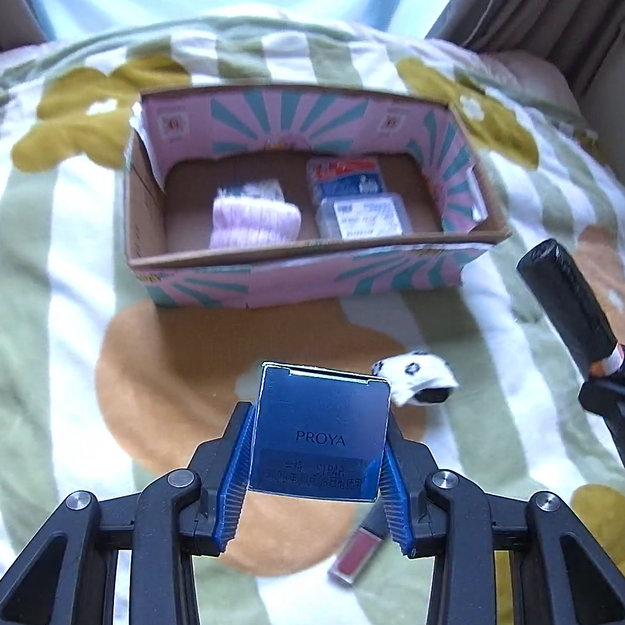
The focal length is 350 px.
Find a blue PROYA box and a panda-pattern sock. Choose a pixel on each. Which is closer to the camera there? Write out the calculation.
Blue PROYA box: pixel (319, 431), depth: about 9.9 cm
Panda-pattern sock: pixel (413, 377), depth: about 27.7 cm
Comparison: 9.9 < 27.7
Answer: blue PROYA box
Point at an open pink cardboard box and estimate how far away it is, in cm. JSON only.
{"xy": [308, 275], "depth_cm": 28.6}
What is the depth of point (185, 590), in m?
0.050
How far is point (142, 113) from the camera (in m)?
0.260
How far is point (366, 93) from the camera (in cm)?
30.4
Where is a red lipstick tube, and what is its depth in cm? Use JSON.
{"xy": [359, 552], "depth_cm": 23.9}
